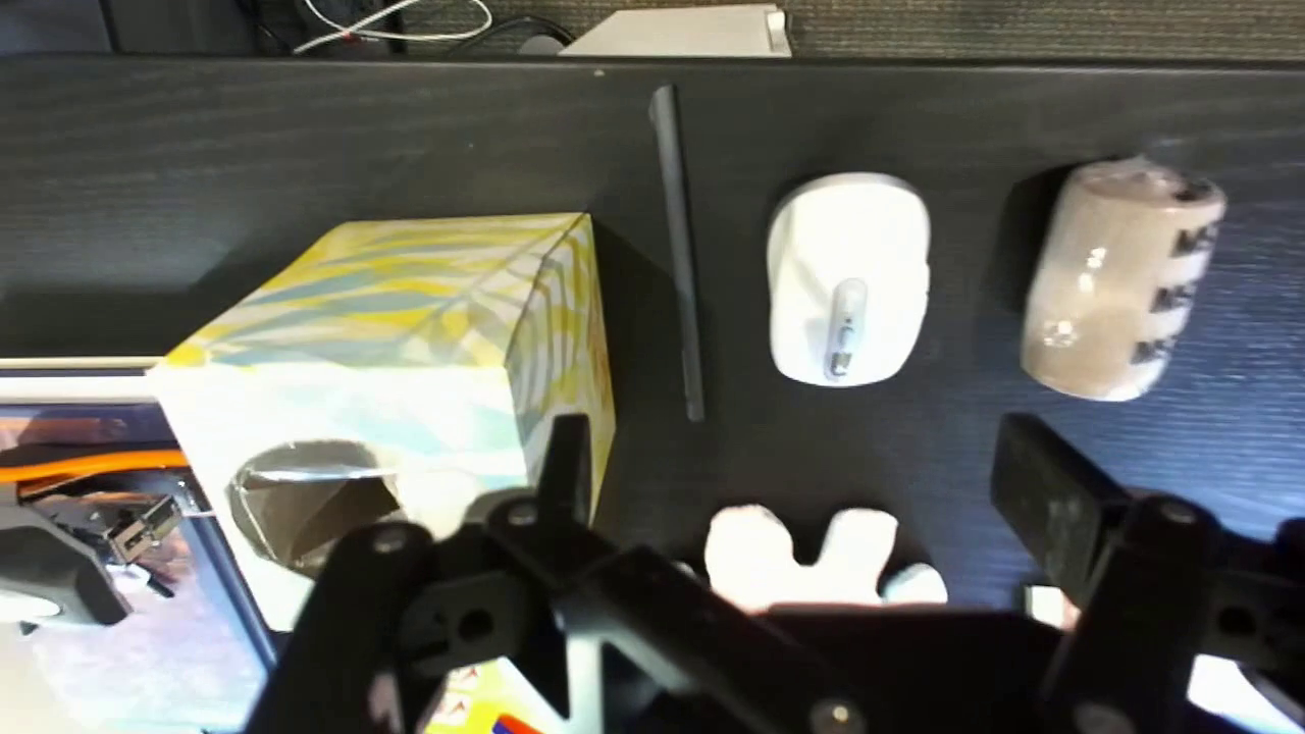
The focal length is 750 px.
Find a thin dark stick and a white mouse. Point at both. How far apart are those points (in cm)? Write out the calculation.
Thin dark stick: at (678, 256), depth ~ 31.3 cm
White mouse: at (887, 245), depth ~ 27.3 cm
Gap across the image ~ 7.5 cm
Depth gap = 31.3 - 27.3 = 4.0 cm
Straight-line distance = sqrt(gap across the image**2 + depth gap**2) = sqrt(7.5**2 + 4.0**2) = 8.5 cm
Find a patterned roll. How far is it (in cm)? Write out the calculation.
Pixel: (1116, 280)
Opposite edges: (1078, 396), (1155, 163)
Apparent size = sqrt((1155 - 1078)**2 + (396 - 163)**2) = 245 px
Real size ~ 8.7 cm
Distance from the camera = focal length * real size / apparent size = 750 * 8.7 / 245 = 26.6 cm
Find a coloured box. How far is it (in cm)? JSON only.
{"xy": [408, 291], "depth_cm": 25.0}
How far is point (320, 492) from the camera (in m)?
0.27
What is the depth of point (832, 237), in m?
0.28
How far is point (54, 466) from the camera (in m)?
0.33
